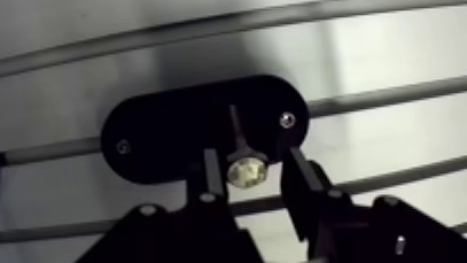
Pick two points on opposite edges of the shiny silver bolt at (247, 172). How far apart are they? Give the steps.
Real size ≈ 1.3 cm
Opposite edges: (247, 157), (247, 187)
Size in pixels = 187 − 157 = 30 px
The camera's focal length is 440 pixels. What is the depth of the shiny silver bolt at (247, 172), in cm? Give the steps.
Distance = focal length × real size ÷ size in pixels = 440 × 1.3 ÷ 30 = 19.1 cm
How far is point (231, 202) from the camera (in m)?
0.240
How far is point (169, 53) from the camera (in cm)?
21.3
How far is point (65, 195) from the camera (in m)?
0.240
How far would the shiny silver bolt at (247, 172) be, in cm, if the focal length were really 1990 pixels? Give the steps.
Distance = focal length × real size ÷ size in pixels = 1990 × 1.3 ÷ 30 = 86.2 cm
